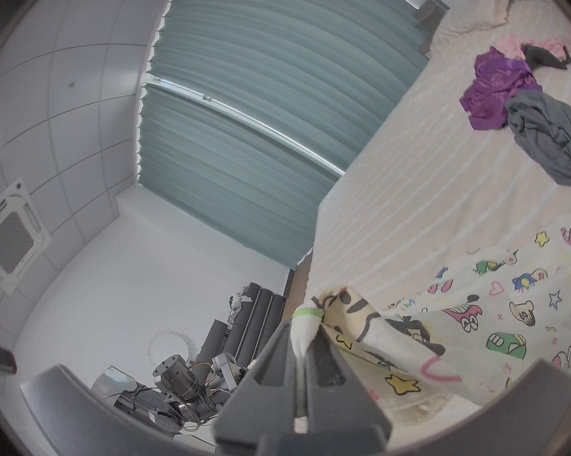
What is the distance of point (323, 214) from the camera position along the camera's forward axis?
4.183 ft

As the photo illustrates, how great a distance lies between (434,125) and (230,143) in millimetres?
1709

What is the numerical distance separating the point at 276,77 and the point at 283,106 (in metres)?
0.27

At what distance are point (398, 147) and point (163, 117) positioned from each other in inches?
91.72

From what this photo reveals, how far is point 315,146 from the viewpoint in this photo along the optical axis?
1516 mm

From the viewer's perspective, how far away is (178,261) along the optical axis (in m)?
2.12

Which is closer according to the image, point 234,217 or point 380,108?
point 380,108

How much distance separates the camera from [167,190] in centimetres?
222.7

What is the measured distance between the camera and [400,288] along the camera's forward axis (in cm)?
34.5

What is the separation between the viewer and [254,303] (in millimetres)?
2026

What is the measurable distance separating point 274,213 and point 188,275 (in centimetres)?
139.3

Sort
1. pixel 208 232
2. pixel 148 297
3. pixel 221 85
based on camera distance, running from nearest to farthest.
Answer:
pixel 221 85
pixel 148 297
pixel 208 232

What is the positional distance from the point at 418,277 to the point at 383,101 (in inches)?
60.10

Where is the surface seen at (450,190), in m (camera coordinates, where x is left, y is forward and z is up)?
(-0.406, 0.315, 0.093)

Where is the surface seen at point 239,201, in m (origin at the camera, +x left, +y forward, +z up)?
(0.563, 2.080, 0.320)

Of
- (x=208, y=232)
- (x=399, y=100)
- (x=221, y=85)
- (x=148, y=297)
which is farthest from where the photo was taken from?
(x=208, y=232)

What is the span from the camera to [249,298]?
6.683ft

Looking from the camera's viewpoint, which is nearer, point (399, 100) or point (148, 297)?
point (399, 100)

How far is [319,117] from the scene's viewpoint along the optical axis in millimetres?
1348

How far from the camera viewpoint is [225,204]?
2.14 m

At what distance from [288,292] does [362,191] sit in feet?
6.39

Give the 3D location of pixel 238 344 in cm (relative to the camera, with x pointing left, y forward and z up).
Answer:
(52.2, 162.3, -125.2)

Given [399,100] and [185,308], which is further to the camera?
[185,308]
